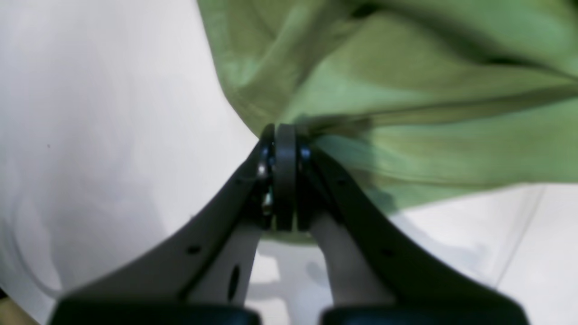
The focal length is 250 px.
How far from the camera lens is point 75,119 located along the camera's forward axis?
0.189m

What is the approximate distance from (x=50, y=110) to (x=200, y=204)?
5.73 inches

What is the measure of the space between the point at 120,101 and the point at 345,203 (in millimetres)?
179

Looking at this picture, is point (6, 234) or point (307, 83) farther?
point (6, 234)

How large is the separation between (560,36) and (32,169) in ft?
1.204

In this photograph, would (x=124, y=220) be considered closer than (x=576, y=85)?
No

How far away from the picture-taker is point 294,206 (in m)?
0.096

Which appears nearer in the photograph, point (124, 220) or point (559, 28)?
point (559, 28)

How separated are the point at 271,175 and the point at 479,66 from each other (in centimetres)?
11.7

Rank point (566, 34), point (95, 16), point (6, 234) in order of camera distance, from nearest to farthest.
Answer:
point (566, 34) → point (95, 16) → point (6, 234)

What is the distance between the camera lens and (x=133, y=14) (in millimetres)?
157

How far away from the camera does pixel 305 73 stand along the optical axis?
0.431 ft

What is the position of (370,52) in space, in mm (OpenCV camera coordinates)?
(42, -58, 130)

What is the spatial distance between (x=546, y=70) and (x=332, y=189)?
124 mm

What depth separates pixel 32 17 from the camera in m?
0.179

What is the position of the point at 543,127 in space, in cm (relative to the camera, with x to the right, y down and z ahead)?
(12.4, -1.7, 12.0)

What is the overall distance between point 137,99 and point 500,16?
0.694 ft

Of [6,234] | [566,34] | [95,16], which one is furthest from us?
[6,234]

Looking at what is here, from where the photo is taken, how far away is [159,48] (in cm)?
15.8

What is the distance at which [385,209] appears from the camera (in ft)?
0.481

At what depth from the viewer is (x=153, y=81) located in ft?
0.540

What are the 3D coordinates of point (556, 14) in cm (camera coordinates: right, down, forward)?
(11.9, -6.7, 10.8)

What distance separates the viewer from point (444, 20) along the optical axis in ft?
0.382
